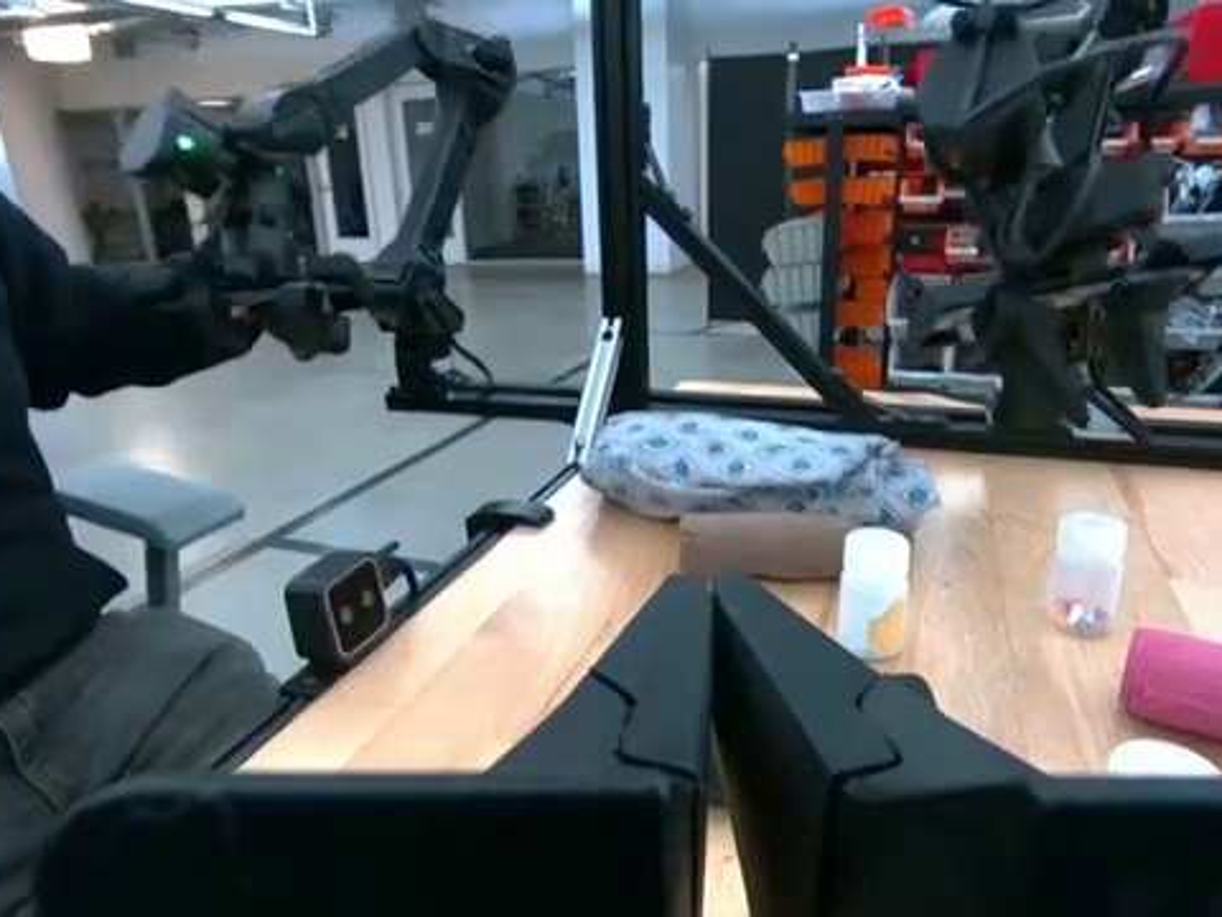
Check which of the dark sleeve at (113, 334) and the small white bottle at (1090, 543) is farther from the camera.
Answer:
The dark sleeve is deeper.
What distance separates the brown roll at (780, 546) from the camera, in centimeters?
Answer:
49.8 cm or so.
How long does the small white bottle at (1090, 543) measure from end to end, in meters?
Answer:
Roughly 0.066 m.
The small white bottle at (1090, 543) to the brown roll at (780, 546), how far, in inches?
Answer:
Looks like 6.5 in.
